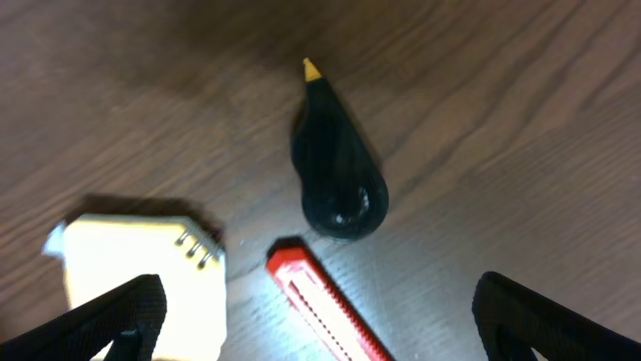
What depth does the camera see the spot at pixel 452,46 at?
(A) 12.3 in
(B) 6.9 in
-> (B) 6.9 in
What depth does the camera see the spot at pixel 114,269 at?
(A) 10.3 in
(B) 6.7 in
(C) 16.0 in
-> (B) 6.7 in
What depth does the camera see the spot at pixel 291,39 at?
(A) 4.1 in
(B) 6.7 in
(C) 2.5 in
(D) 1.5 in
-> (B) 6.7 in
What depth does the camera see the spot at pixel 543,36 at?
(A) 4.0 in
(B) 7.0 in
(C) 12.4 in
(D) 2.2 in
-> (B) 7.0 in
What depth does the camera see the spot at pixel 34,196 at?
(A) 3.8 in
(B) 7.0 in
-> (B) 7.0 in
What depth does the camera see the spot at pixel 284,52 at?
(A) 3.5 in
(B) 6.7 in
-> (B) 6.7 in
